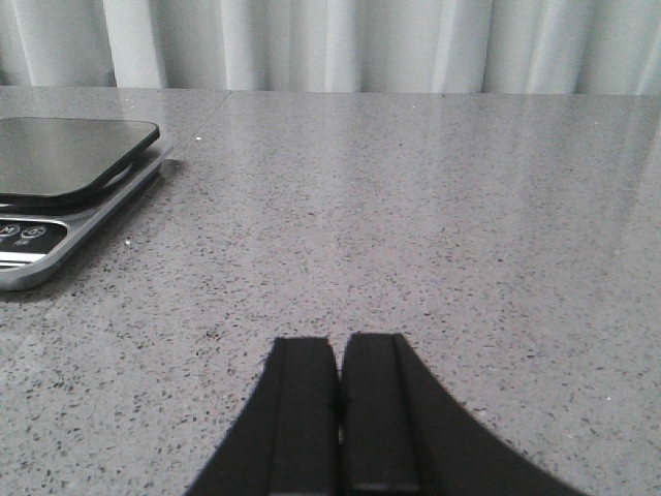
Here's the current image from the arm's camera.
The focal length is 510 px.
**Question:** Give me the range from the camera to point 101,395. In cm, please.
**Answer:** 20.8 cm.

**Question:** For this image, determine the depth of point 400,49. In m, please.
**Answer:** Point 400,49 sits about 0.671 m away.

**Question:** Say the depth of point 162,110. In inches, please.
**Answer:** Its depth is about 22.9 in.

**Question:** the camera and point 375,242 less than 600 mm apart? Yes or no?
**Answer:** yes

